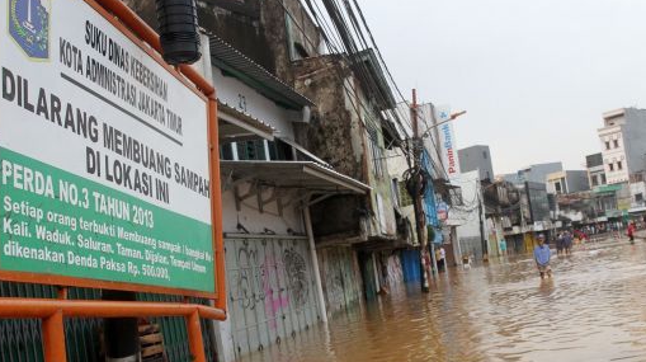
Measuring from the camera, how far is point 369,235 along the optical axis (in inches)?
744

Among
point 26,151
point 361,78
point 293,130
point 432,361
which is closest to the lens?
point 26,151

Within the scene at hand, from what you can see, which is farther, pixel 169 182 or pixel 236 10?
pixel 236 10

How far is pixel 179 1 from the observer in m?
4.31

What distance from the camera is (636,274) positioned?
18.6 meters

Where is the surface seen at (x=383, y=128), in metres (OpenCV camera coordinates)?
(2.58, -2.20, 28.95)

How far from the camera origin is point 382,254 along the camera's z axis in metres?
32.1

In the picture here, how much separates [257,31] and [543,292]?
11207 mm

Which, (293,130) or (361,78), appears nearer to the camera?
(361,78)

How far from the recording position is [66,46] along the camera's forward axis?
335cm

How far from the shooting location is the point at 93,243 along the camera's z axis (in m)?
3.32

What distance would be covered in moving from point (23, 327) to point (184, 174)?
9.56 ft

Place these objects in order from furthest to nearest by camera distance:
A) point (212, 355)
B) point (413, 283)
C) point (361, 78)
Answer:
point (413, 283)
point (361, 78)
point (212, 355)

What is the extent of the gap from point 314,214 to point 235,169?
6.91 metres

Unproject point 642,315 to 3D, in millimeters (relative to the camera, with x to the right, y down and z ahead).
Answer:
(4788, 2015, 10103)

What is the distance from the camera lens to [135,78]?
157 inches

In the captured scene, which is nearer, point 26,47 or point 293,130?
point 26,47

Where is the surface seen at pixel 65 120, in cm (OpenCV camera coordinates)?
(-120, -28, 326)

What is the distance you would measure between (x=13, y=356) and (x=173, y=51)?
3430 mm

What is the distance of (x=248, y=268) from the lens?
13.1 m

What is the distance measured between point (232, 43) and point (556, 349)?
47.7 ft

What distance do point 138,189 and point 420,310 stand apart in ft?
45.9

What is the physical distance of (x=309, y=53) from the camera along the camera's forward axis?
74.0 feet
